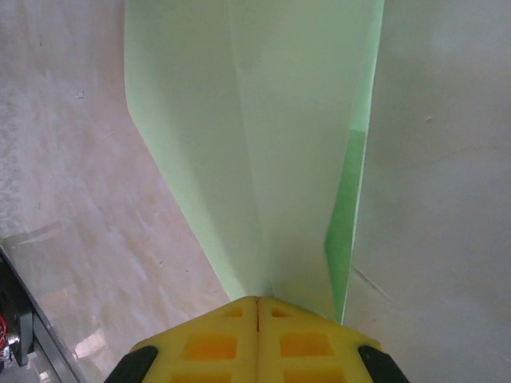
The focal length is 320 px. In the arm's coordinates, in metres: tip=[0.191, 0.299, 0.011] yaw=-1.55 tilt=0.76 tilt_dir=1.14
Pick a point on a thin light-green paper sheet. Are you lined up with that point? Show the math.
Thin light-green paper sheet: pixel (249, 92)
Where the gripper would land if it went straight down: (263, 310)
Gap right in the image ≈ -0.004 m
Gap up in the image ≈ 0.064 m
Image right, in the arm's axes = (cos(yaw), sin(yaw)) = (cos(-1.55), sin(-1.55)) = (0.021, -1.000)
Image up, in the arm's axes = (-sin(yaw), cos(yaw)) = (1.000, 0.021)
Move = gap right × image right + gap up × image up = -0.004 × (0.021, -1.000) + 0.064 × (1.000, 0.021) = (0.064, 0.005) m
New position = tip + move = (0.191, 0.299) + (0.064, 0.005) = (0.255, 0.304) m
Distance to move = √(0.064² + 0.005²) = 0.064 m
Lined up (within 0.02 m)? 0.064 ≥ 0.02, so no
